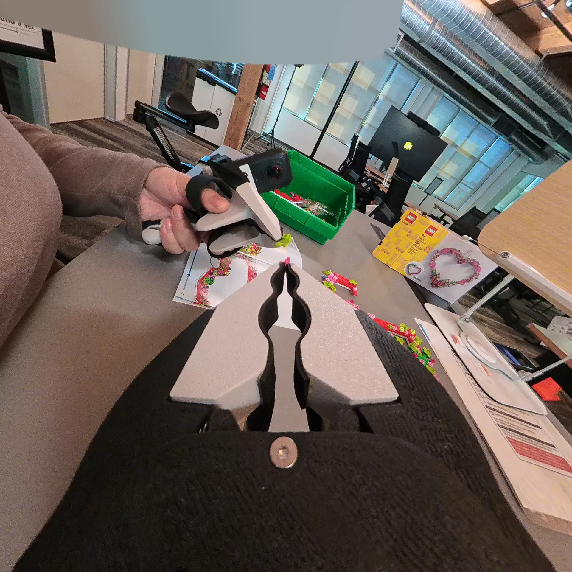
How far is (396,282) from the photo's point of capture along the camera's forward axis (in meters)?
0.569

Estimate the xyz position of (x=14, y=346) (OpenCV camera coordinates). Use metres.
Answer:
(-0.185, 0.041, 0.163)

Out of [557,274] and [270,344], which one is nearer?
[270,344]

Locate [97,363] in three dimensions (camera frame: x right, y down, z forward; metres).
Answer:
(-0.140, 0.057, 0.178)

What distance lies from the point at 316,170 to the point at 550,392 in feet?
10.237

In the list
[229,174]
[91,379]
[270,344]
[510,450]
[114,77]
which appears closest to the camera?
[270,344]

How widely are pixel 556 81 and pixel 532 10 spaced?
111.6 cm

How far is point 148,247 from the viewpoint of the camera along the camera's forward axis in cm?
28.7

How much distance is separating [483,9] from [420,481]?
578.2 centimetres

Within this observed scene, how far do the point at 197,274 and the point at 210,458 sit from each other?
0.265m

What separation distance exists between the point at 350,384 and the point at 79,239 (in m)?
1.615

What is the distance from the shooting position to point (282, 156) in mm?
288

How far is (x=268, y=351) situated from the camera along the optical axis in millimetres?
78

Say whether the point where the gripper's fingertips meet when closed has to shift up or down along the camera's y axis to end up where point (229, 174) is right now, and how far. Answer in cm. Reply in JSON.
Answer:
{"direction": "up", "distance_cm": 8.7}

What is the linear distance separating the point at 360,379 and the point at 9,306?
19.8 cm

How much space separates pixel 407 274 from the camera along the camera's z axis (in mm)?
620

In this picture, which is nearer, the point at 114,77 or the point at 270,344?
the point at 270,344

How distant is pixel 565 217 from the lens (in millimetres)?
404

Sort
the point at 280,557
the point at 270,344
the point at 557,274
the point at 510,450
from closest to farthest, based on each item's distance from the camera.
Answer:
the point at 280,557
the point at 270,344
the point at 510,450
the point at 557,274

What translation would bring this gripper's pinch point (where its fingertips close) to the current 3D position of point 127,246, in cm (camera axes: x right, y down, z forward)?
(-18.0, -3.2, 12.0)

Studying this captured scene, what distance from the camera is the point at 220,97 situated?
10.917 ft

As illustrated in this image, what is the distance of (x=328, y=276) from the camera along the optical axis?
41.3 centimetres

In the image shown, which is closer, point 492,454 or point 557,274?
point 492,454

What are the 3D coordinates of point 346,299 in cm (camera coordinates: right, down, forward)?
(10.2, 2.3, 40.6)

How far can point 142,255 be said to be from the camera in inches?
10.86

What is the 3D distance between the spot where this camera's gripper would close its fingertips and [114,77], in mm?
3578

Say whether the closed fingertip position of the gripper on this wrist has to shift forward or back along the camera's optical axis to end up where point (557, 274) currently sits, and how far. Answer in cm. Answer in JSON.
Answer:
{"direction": "forward", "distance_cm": 23.7}
